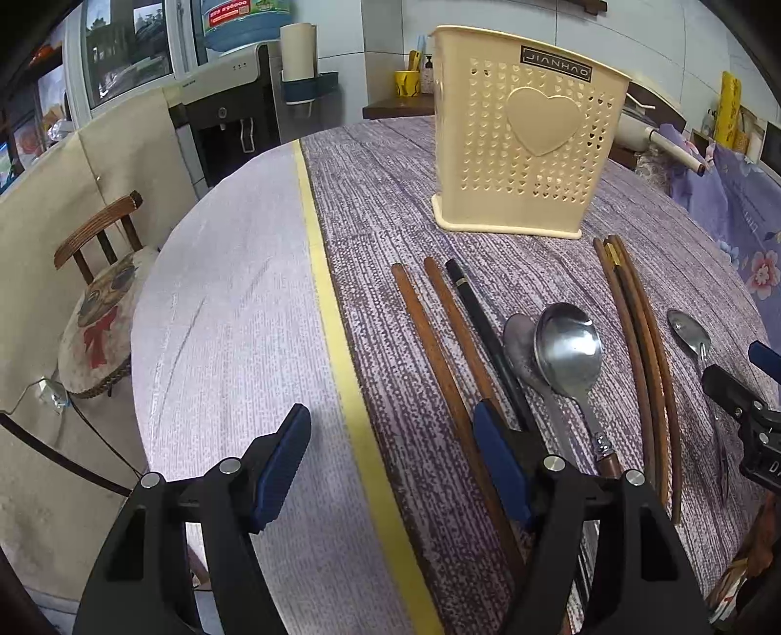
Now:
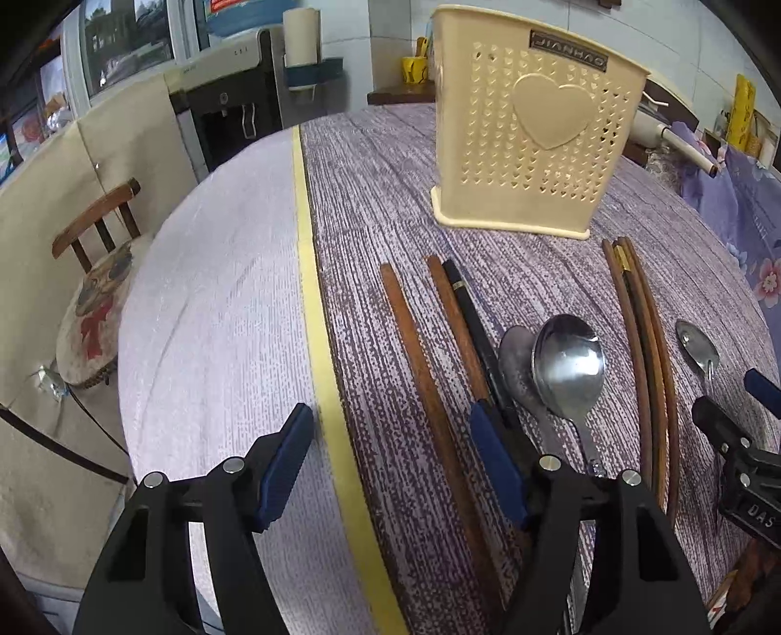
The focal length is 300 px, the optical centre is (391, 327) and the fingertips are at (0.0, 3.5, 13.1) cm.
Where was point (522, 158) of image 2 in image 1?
[515, 165]
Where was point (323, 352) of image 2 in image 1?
[340, 345]
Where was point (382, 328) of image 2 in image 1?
[394, 322]
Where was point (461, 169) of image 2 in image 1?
[460, 176]
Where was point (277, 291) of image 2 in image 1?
[291, 291]
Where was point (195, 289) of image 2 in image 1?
[206, 294]
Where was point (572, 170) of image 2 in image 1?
[562, 175]
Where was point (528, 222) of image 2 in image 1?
[523, 224]
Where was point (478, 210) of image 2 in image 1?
[477, 215]
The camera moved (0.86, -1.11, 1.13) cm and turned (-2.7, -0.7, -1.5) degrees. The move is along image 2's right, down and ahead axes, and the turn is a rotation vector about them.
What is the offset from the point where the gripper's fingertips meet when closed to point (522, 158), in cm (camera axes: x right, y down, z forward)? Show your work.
In image 1: (515, 165)
Lens distortion: too large to triangulate
Estimated depth ≈ 15.6 cm
Right of the camera ≈ 8.3 cm
Down from the camera ≈ -10.8 cm
From the fingertips = (right, down, depth) − fingertips = (8.3, -10.8, 15.6) − (0.0, 3.5, 13.1) = (8.3, -14.3, 2.5) cm
Would closing now pinch that exact spot? no
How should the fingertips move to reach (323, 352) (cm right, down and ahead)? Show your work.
In image 1: (340, 345)
Lens distortion: small
Without the rotation = (340, 345) rotated by (2.7, 0.7, 1.5) degrees = (344, 330)
Shift in y = 330 − 352 = -22 px
Pixels from centre = 330 − 327 = 3 px
Depth = (focal length × move down − pixels from centre × move ahead) ÷ shift = (300 × (-1.11) − 3 × 1.13) ÷ (-22) = (-333 − 3.39) ÷ (-22) = -336.39 ÷ (-22) = 15.3 cm
Right of the camera = (x − centre x) × depth ÷ focal length = (323 − 391) × 15.3 ÷ 300 = -3.5 cm
Down from the camera = (y − centre y) × depth ÷ focal length = (352 − 327) × 15.3 ÷ 300 = 1.3 cm
From the fingertips = (right, down, depth) − fingertips = (-3.5, 1.3, 15.3) − (0.0, 3.5, 13.1) = (-3.5, -2.2, 2.2) cm
Would closing now pinch that exact spot? no
